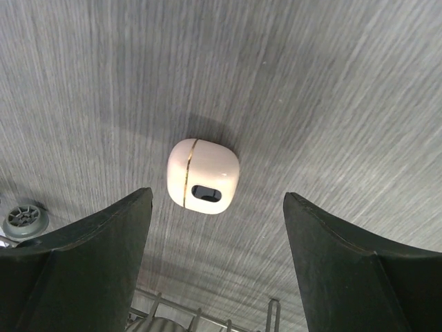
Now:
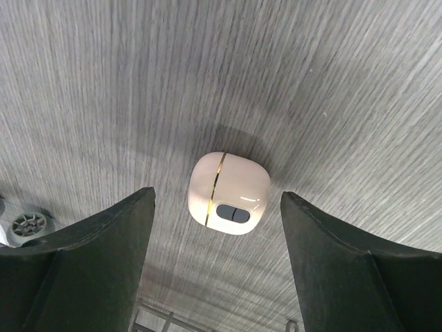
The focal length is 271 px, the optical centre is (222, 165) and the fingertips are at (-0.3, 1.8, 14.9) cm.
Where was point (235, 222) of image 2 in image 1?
[209, 201]
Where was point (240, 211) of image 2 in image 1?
[213, 191]
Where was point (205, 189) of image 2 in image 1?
[180, 172]
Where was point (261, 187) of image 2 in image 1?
[230, 168]
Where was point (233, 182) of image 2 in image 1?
[206, 165]
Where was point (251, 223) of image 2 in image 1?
[223, 202]
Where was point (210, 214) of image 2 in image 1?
[186, 195]
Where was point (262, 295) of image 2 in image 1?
[245, 275]
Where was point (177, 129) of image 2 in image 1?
[155, 120]
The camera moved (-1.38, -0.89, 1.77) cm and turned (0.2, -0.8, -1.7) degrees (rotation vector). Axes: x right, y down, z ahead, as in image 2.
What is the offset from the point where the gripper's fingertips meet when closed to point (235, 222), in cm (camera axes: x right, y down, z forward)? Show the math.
In image 1: (209, 201)
Lens distortion: small
With the camera's turn undone = (209, 201) rotated by (-0.2, 0.8, 1.7) degrees = (212, 202)
Disparity in x = 212 - 235 = -23 px
Pixels from centre = 212 - 222 = -10 px
Depth = (focal length * move right - pixels from centre * move ahead) / disparity = (271 * (-1.38) - (-10) * 1.77) / (-23) = (-373.98 - (-17.7)) / (-23) = -356.28 / (-23) = 15.5 cm
Right of the camera = (x - centre x) * depth / focal length = (235 - 222) * 15.5 / 271 = 0.7 cm
Down from the camera = (y - centre y) * depth / focal length = (222 - 165) * 15.5 / 271 = 3.3 cm
From the fingertips = (right, down, depth) - fingertips = (0.7, 3.3, 15.5) - (-0.3, 1.8, 14.9) = (1.0, 1.5, 0.6) cm
Between the fingers? maybe
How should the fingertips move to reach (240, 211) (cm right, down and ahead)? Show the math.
In image 1: (213, 191)
Lens distortion: small
With the camera's turn undone = (213, 191) rotated by (-0.2, 0.8, 1.7) degrees = (216, 192)
Disparity in x = 216 - 240 = -24 px
Pixels from centre = 216 - 222 = -6 px
Depth = (focal length * move right - pixels from centre * move ahead) / disparity = (271 * (-1.38) - (-6) * 1.77) / (-24) = (-373.98 - (-10.62)) / (-24) = -363.36 / (-24) = 15.1 cm
Right of the camera = (x - centre x) * depth / focal length = (240 - 222) * 15.1 / 271 = 1.0 cm
Down from the camera = (y - centre y) * depth / focal length = (211 - 165) * 15.1 / 271 = 2.6 cm
From the fingertips = (right, down, depth) - fingertips = (1.0, 2.6, 15.1) - (-0.3, 1.8, 14.9) = (1.3, 0.8, 0.2) cm
Between the fingers? yes
